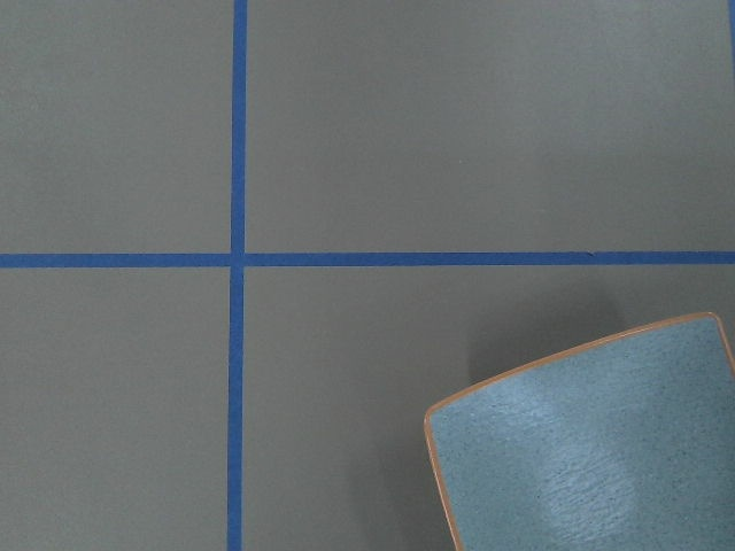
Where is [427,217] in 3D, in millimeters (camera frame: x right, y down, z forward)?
(46, -46, 406)

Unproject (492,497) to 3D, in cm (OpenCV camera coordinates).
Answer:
(7.8, 13.8, 33.5)

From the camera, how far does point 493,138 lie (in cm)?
41.5

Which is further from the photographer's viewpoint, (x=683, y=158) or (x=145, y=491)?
(x=683, y=158)

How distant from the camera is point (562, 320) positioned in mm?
405

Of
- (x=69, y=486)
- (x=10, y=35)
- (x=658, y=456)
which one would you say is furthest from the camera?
(x=10, y=35)

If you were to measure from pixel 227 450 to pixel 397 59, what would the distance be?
321mm

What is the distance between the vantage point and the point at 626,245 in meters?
0.414

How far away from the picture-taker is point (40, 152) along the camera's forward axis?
1.286 feet

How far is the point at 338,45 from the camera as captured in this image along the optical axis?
0.413 metres

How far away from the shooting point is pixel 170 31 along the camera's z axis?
406 millimetres

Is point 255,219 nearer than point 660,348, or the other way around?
point 660,348

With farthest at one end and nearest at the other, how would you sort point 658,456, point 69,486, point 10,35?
point 10,35, point 69,486, point 658,456

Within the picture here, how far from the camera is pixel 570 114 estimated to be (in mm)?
421

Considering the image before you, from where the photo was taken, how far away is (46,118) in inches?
15.52

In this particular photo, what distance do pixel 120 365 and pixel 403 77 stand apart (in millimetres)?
302

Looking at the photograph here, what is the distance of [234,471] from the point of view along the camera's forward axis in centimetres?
38.2

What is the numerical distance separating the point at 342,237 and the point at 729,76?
343 millimetres

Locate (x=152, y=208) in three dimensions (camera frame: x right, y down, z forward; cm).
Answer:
(-15.9, -5.1, 39.4)

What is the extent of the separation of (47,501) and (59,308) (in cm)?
13.5

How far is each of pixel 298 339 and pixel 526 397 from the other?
0.540 ft

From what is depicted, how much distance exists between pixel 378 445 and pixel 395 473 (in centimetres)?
2.3

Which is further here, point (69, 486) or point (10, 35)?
point (10, 35)
